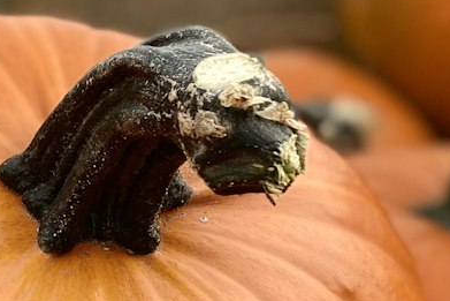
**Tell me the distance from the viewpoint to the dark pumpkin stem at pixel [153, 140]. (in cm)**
68.0

